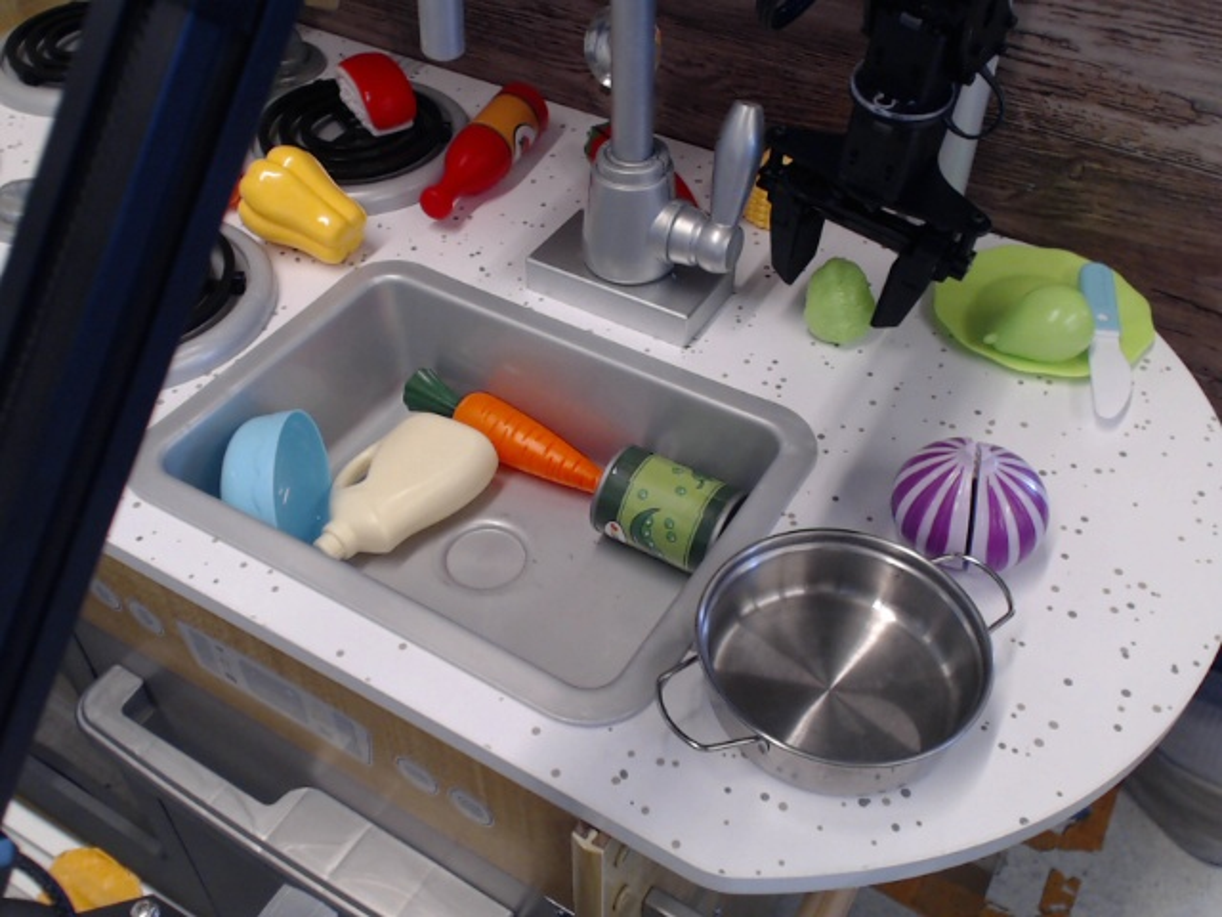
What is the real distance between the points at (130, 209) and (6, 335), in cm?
2.8
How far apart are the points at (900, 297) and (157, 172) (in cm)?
38.8
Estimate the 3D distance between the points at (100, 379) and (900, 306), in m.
0.394
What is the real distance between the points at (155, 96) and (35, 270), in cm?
3.2
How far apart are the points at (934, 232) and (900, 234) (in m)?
0.015
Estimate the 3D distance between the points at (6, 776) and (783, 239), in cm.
40.2
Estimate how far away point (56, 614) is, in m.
0.188
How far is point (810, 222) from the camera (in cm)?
52.7
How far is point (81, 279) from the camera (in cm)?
16.6
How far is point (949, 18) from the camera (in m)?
0.419
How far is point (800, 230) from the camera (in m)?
0.519
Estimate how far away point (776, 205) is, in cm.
50.9
